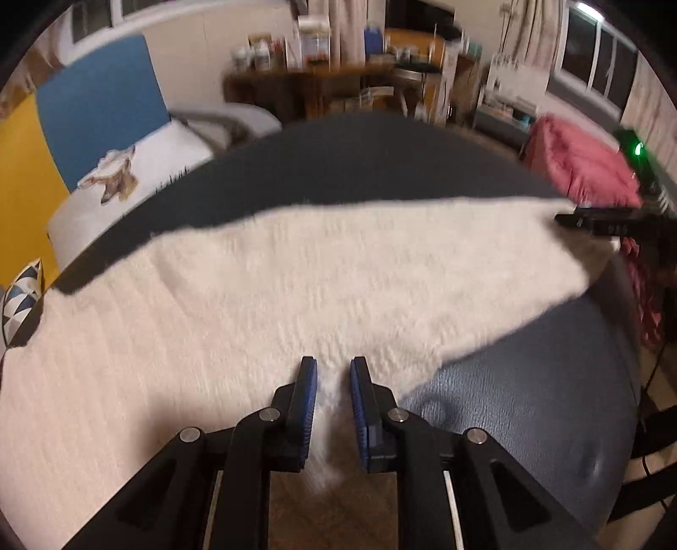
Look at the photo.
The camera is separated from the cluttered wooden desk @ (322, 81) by 620 mm.
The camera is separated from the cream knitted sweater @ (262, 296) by 135 mm.
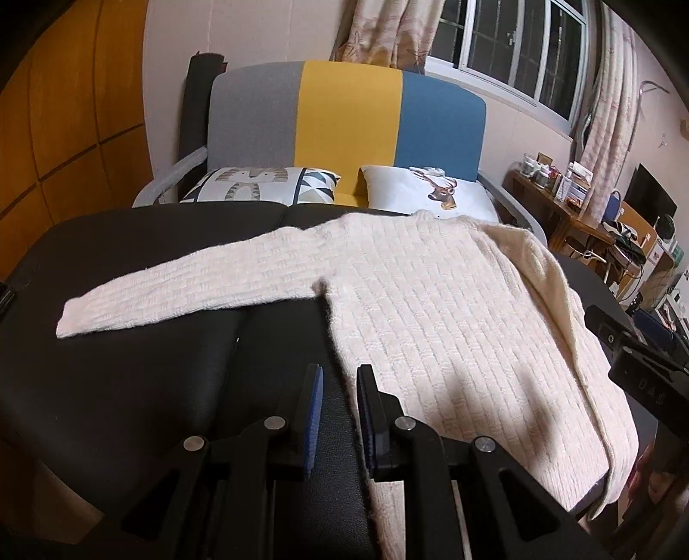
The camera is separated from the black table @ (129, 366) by 215 mm.
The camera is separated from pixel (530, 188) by 973 mm.
